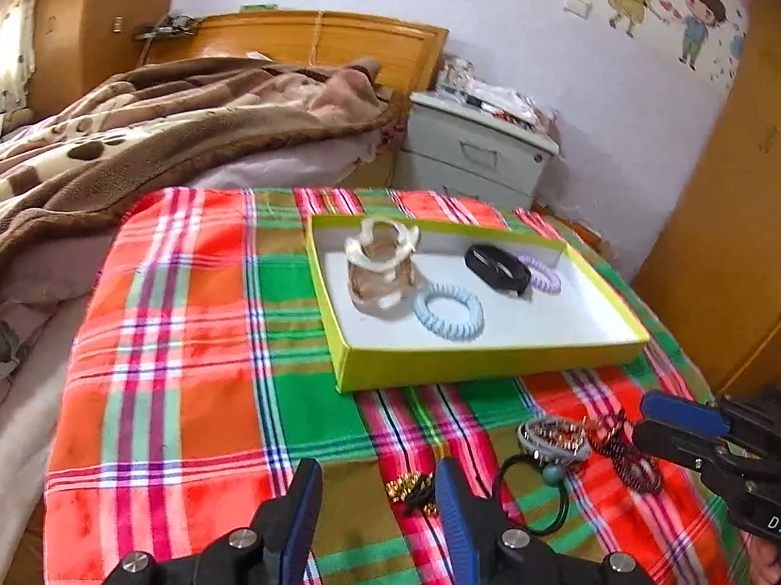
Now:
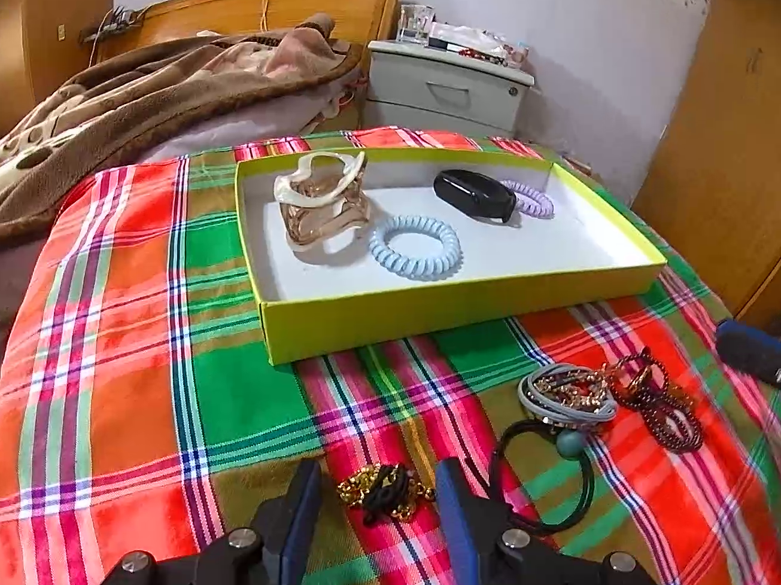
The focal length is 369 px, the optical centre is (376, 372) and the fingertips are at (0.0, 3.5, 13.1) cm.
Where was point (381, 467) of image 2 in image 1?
[420, 475]
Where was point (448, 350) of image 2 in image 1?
[468, 396]
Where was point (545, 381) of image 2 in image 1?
[538, 427]
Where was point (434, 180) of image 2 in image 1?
[466, 252]
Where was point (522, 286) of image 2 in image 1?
[529, 353]
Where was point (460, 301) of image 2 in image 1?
[481, 361]
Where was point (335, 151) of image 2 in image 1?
[390, 217]
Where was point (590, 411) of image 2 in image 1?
[570, 452]
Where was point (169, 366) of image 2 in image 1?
[252, 380]
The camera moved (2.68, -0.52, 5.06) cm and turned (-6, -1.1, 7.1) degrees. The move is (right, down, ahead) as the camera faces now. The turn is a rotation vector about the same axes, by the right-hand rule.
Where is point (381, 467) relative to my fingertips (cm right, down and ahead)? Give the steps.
Match in image 1: (420, 475)
Lens distortion: small
With the camera's turn undone = (420, 475) rotated by (6, 1.1, -7.1) degrees = (436, 428)
Parallax in x = 436 − 381 = 55 px
Pixels from centre = 436 − 376 = 60 px
Depth = (focal length × move right − pixels from centre × move ahead) ÷ parallax = (369 × 2.68 − 60 × 5.06) ÷ 55 = (988.92 − 303.6) ÷ 55 = 685.32 ÷ 55 = 12.5 cm
Right of the camera = (x − centre x) × depth ÷ focal length = (381 − 376) × 12.5 ÷ 369 = 0.2 cm
Down from the camera = (y − centre y) × depth ÷ focal length = (467 − 372) × 12.5 ÷ 369 = 3.2 cm
From the fingertips = (right, down, depth) − fingertips = (0.2, 3.2, 12.5) − (0.0, 3.5, 13.1) = (0.2, -0.3, -0.6) cm
Between the fingers? yes
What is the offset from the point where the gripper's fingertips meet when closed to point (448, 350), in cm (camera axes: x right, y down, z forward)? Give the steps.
Match in image 1: (468, 396)
Lens distortion: too large to triangulate
Depth ≈ 16.8 cm
Right of the camera = (x − centre x) × depth ÷ focal length = (448 − 376) × 16.8 ÷ 369 = 3.3 cm
Down from the camera = (y − centre y) × depth ÷ focal length = (350 − 372) × 16.8 ÷ 369 = -1.0 cm
From the fingertips = (right, down, depth) − fingertips = (3.3, -1.0, 16.8) − (0.0, 3.5, 13.1) = (3.3, -4.5, 3.7) cm
Between the fingers? no
